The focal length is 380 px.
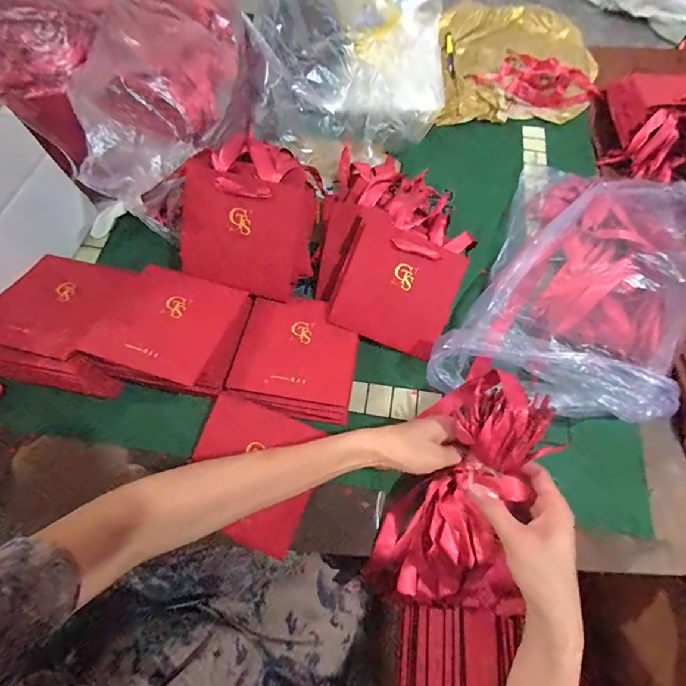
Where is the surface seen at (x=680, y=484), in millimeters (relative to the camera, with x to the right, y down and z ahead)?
(371, 155, 414)

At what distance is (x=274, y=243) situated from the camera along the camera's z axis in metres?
0.480

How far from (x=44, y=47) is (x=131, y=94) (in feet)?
0.470

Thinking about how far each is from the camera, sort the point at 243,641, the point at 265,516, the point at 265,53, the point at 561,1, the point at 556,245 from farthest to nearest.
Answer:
the point at 561,1
the point at 265,53
the point at 556,245
the point at 243,641
the point at 265,516

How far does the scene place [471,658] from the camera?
0.567 m

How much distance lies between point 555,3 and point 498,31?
1518mm

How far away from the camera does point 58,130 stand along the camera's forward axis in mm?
514

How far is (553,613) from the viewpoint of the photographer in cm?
31.3

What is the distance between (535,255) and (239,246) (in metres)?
0.387

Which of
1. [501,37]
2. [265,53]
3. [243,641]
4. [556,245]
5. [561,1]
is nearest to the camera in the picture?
[243,641]

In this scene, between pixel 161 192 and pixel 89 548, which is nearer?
pixel 89 548

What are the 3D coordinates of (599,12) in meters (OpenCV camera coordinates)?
(1.127, -1.451, 1.617)

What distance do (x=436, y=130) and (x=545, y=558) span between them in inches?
25.45

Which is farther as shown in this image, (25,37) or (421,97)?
(421,97)

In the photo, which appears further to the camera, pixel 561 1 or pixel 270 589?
pixel 561 1

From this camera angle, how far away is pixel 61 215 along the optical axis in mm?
520

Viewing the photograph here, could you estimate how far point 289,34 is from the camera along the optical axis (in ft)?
2.022

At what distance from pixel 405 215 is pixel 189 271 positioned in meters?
0.285

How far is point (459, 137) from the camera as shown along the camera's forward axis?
0.673 metres

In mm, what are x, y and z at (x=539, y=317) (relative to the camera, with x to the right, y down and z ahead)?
(257, -34, 492)

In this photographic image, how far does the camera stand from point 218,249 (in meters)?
0.482

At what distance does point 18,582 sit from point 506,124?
834 millimetres

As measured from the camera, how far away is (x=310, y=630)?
0.487 m
